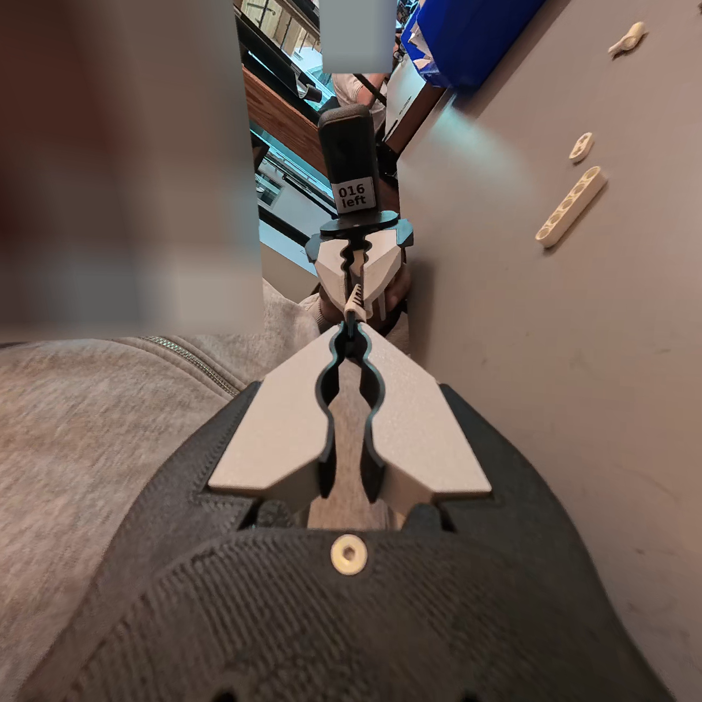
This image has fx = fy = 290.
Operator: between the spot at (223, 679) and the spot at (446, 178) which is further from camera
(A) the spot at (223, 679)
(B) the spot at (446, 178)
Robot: (B)
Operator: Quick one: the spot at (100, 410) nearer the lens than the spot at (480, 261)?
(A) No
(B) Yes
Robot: (B)
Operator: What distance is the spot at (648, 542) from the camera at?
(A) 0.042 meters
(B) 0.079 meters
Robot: (B)
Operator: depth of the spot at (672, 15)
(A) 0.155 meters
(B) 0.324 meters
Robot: (A)
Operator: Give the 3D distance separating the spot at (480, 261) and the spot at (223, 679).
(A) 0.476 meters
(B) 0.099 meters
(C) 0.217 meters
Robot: (C)
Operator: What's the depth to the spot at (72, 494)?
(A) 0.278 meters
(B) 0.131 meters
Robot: (B)
